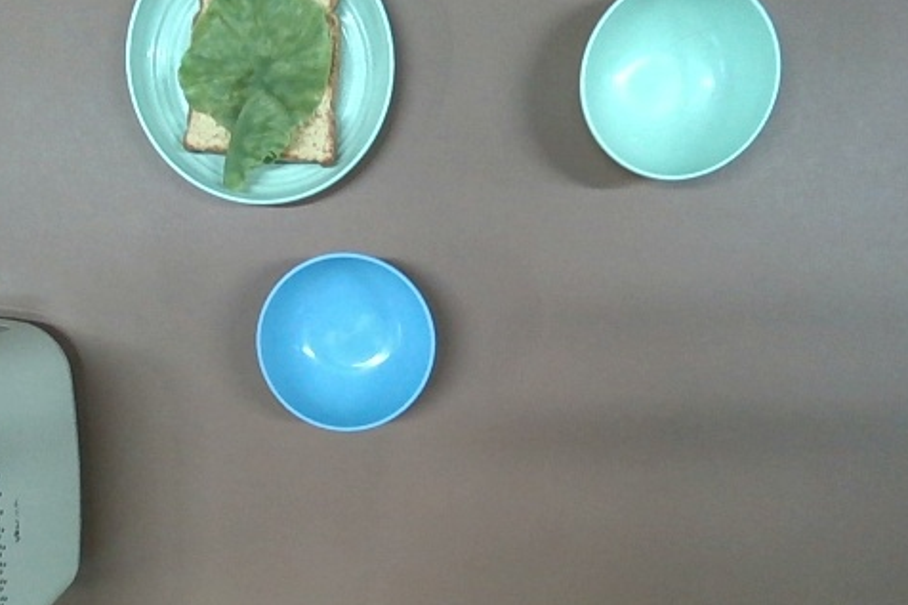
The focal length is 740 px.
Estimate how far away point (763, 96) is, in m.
0.509
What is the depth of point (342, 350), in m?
0.599
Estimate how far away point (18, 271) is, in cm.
60.7
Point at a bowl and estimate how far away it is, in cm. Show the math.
Location: (683, 60)
Opposite edges: (580, 74), (779, 74)
Size in pixels = 779 − 580 = 199 px
True size ≈ 13.4 cm
Depth = focal length × true size / size in pixels = 740 × 13.4 / 199 = 49.8 cm
